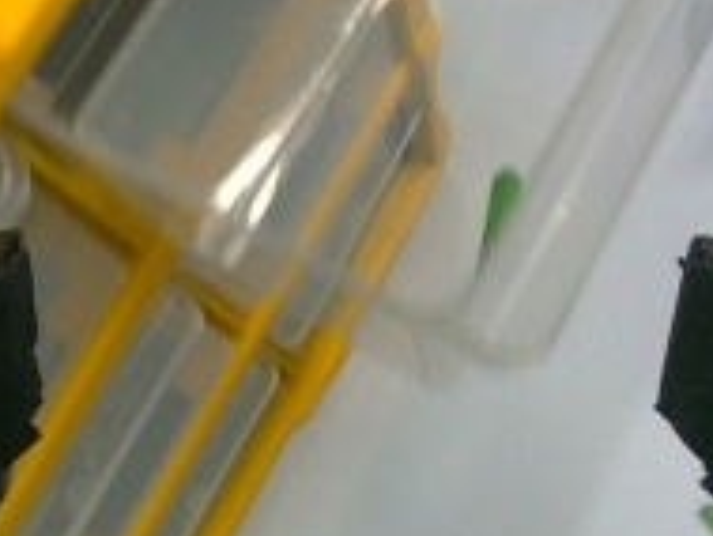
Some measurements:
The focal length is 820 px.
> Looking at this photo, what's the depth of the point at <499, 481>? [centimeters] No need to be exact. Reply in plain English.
About 38 cm.
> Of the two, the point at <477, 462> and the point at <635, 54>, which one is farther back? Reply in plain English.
The point at <477, 462> is more distant.
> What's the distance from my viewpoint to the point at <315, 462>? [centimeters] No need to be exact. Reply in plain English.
Around 40 cm.
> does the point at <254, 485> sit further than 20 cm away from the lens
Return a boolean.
true
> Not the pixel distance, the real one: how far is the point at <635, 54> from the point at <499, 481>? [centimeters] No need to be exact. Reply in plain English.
I get 29 cm.
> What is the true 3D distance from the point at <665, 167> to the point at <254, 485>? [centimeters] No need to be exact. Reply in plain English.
25 cm
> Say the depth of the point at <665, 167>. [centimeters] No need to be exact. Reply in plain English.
I'd estimate 42 cm.
